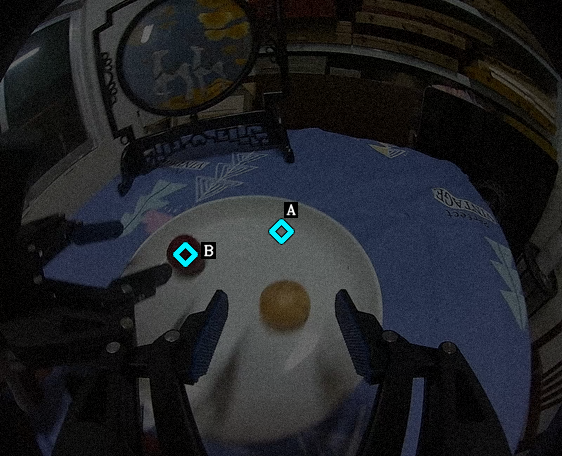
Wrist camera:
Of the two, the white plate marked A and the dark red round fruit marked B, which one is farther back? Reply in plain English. Between the white plate marked A and the dark red round fruit marked B, the one lying at greater depth is the white plate.
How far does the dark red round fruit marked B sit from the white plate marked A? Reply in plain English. The distance separating the white plate marked A and the dark red round fruit marked B is roughly 4.4 inches.
